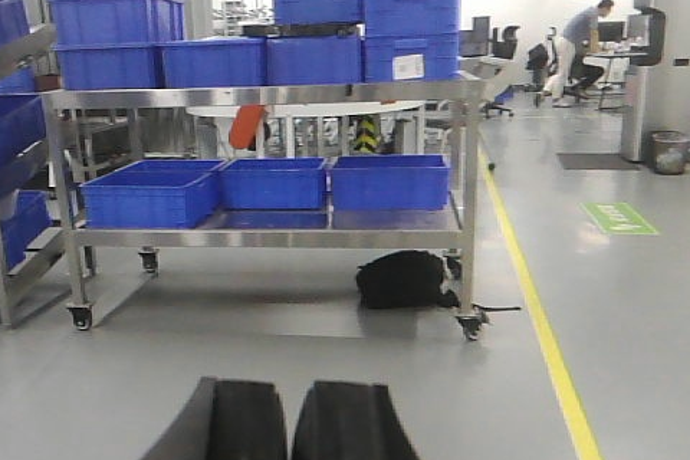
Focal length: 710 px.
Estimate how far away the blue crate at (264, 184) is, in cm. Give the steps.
Real span ~ 39.4 cm
Edge pixels: (222, 184), (325, 184)
Span in the image = 325 - 222 = 103 px
Distance = focal length * real span / span in the image = 710 * 39.4 / 103 = 271.6 cm
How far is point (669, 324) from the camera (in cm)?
243.5
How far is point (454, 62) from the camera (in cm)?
228.3
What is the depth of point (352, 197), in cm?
261.2
